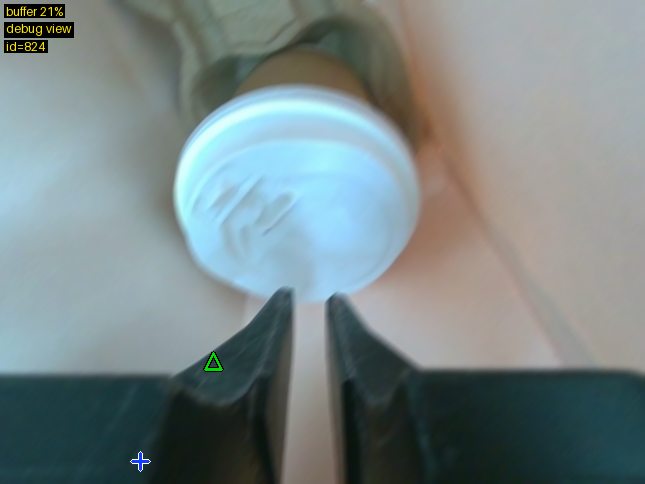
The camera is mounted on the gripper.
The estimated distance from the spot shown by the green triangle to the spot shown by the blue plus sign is 5.5cm.
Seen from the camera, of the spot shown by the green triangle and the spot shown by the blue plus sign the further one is the spot shown by the green triangle.
